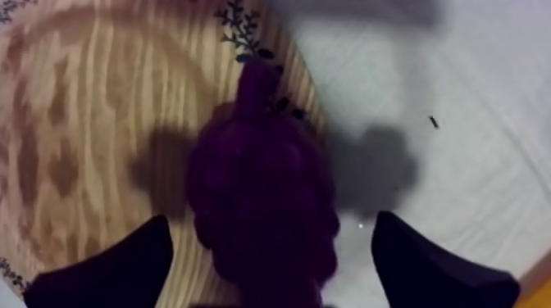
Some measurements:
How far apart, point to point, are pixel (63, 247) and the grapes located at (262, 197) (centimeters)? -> 17.3
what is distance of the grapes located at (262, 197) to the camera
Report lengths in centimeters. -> 11.0
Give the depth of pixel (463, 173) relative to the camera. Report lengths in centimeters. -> 16.8
